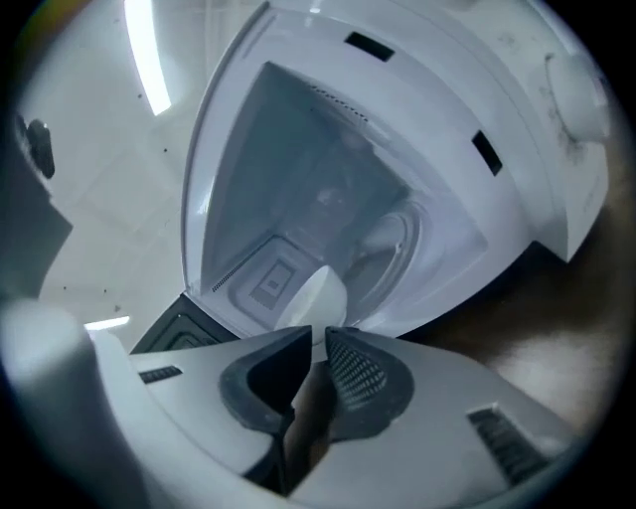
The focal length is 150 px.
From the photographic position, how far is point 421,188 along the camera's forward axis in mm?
114

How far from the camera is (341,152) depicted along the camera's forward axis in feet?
0.883

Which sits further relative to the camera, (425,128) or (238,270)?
(238,270)

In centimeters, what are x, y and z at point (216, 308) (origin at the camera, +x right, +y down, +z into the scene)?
(-15.7, 8.4, 19.3)

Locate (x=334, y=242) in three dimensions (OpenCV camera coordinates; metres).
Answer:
(0.037, -0.028, 0.386)

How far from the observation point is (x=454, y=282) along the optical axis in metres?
0.085

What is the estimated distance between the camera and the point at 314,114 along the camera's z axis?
0.125 metres

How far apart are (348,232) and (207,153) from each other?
32.1 centimetres

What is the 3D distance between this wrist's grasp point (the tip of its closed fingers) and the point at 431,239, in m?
0.127

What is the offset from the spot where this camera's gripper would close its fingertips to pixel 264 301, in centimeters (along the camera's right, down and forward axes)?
(-10.0, 4.2, 16.8)

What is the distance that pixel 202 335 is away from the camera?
168 millimetres

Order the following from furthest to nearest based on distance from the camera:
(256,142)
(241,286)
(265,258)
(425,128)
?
1. (265,258)
2. (241,286)
3. (256,142)
4. (425,128)

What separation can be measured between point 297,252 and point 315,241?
0.187 feet

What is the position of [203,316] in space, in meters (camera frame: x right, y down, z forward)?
(-0.174, 0.095, 0.181)

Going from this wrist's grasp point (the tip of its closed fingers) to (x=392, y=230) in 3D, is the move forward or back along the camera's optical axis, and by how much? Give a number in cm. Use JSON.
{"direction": "forward", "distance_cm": 8.4}

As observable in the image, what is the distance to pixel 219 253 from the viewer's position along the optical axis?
170 mm

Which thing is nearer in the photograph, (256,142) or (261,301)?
(256,142)

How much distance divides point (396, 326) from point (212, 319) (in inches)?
9.52

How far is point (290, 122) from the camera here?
0.368ft

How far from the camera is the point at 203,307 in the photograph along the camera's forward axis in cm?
18.6

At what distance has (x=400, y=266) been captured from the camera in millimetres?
138

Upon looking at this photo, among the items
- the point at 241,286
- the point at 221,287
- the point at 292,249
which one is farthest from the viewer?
the point at 292,249

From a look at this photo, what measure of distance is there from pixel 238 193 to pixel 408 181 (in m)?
0.163

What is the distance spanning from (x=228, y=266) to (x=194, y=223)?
14.0cm

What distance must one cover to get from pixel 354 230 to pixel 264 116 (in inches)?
11.94

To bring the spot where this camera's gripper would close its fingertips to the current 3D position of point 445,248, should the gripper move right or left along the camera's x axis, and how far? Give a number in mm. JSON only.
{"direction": "right", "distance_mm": 105}

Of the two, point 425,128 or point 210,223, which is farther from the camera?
point 210,223
